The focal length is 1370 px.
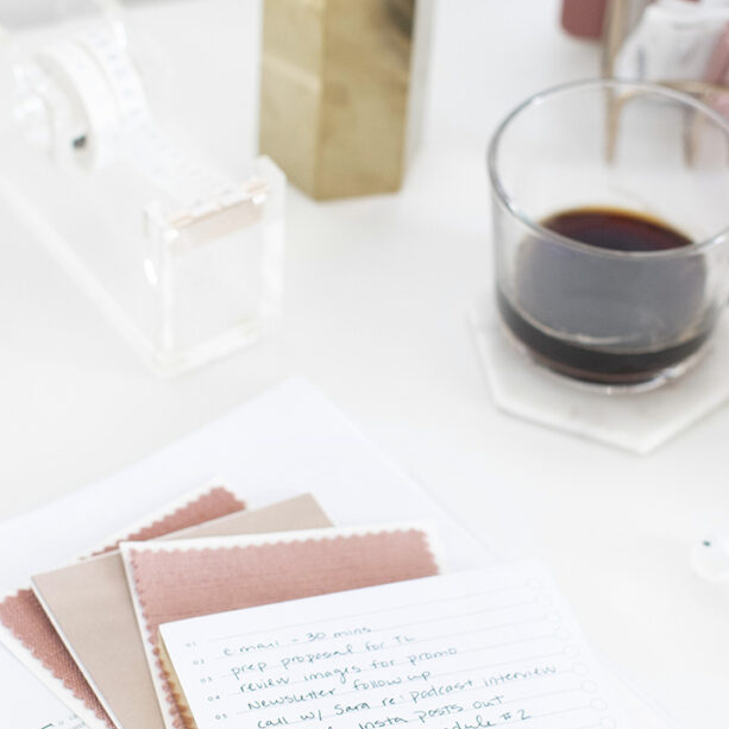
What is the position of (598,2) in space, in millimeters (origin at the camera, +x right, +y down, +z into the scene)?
(144, -222, 836)

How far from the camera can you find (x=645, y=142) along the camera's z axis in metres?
0.78

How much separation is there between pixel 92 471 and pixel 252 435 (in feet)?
0.24

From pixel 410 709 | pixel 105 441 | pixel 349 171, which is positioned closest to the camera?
pixel 410 709

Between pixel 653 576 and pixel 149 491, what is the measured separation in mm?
218

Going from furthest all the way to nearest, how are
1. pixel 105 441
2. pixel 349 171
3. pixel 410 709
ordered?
1. pixel 349 171
2. pixel 105 441
3. pixel 410 709

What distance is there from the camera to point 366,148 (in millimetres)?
731

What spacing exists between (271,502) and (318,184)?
22 cm

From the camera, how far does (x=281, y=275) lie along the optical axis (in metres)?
0.67

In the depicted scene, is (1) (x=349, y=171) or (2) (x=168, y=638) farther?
(1) (x=349, y=171)

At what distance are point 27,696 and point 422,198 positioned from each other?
1.19 ft

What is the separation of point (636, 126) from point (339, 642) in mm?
397

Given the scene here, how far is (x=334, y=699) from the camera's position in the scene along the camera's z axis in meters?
0.51

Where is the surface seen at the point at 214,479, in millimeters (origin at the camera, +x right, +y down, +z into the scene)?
(-64, 50, 594)

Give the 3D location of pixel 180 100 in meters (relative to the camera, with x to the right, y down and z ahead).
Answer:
(-0.11, -0.15, 0.79)

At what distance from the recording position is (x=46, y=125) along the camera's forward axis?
2.34ft

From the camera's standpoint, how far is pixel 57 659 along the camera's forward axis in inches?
20.6

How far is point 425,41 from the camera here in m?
0.72

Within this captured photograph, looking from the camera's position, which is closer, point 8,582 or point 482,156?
point 8,582

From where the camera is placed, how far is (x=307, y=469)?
1.98 feet

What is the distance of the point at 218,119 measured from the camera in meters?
0.79

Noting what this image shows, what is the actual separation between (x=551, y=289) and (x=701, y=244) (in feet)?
0.24

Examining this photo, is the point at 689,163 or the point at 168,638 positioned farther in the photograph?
the point at 689,163
